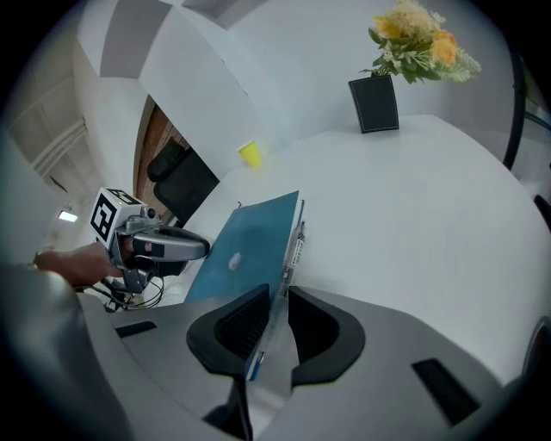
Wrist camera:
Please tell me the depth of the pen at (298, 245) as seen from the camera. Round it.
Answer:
Around 13 cm.
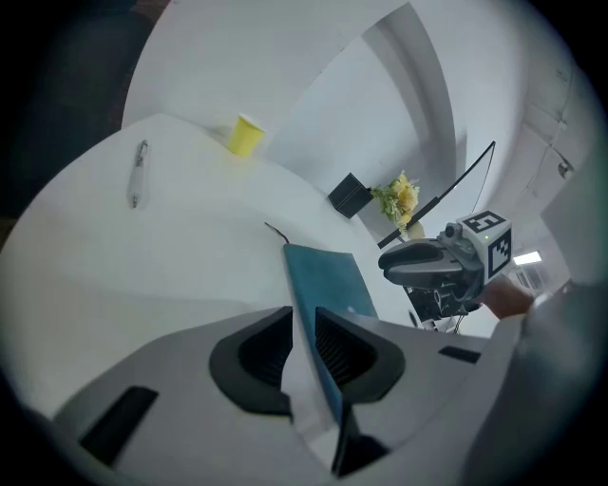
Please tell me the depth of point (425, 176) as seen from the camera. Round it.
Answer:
Around 85 cm.
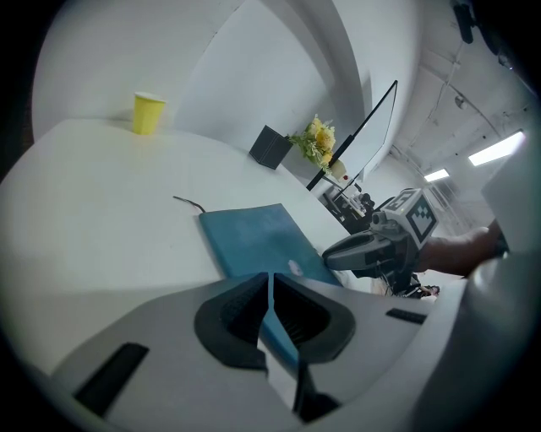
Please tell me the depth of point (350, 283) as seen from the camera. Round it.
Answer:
Around 21 cm.
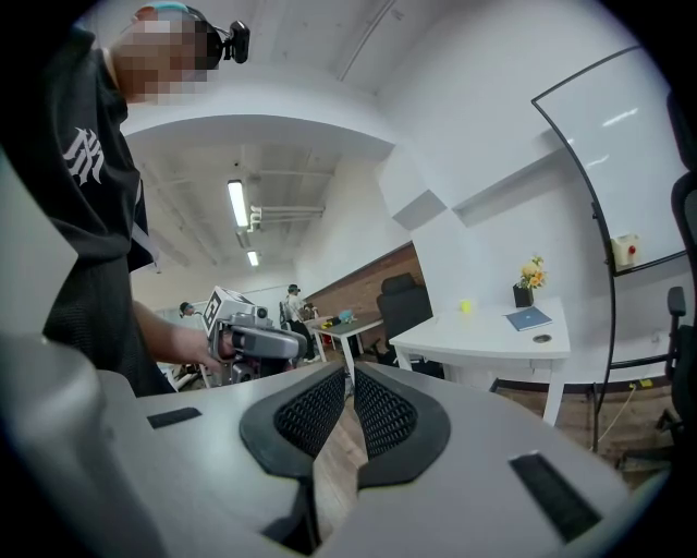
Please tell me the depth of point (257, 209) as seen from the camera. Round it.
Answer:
Around 223 cm.
